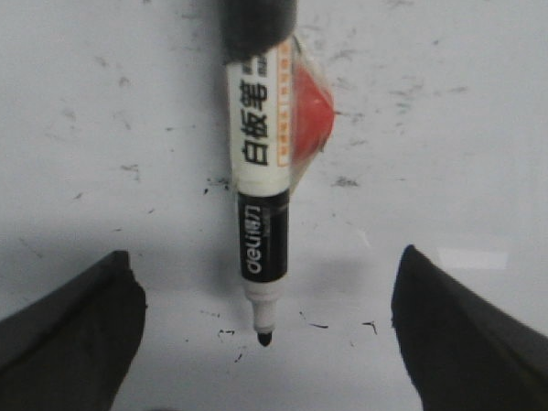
Comparing the point at (365, 371) with the point at (352, 146), the nearer to the camera is the point at (352, 146).
The camera sees the point at (69, 78) at a depth of 13.1cm.
The point at (382, 211) is at a depth of 14.9cm.
The real-world distance between the point at (365, 371) and the point at (16, 338) is approximately 14.4cm.
The point at (341, 4) lies at roughly 11.9cm from the camera.
Measured from the camera, the point at (325, 31) is 12.3cm away.
A straight line from the point at (352, 146) to the point at (69, 78) would be 8.7cm long.
